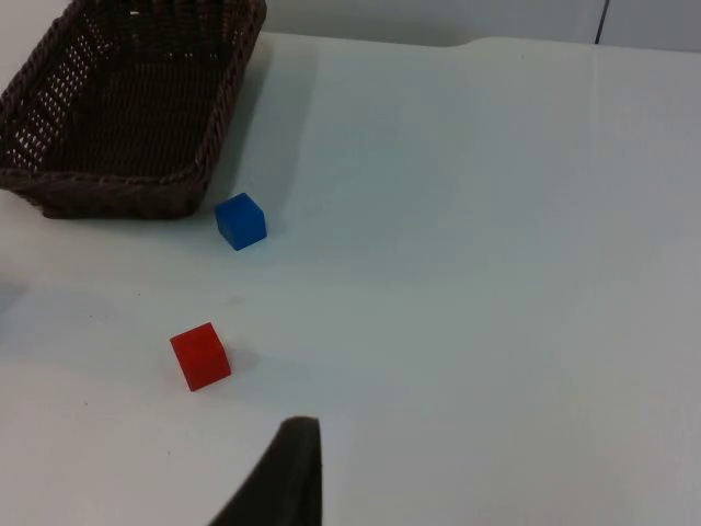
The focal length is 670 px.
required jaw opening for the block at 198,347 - 28 millimeters
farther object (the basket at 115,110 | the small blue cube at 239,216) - the basket
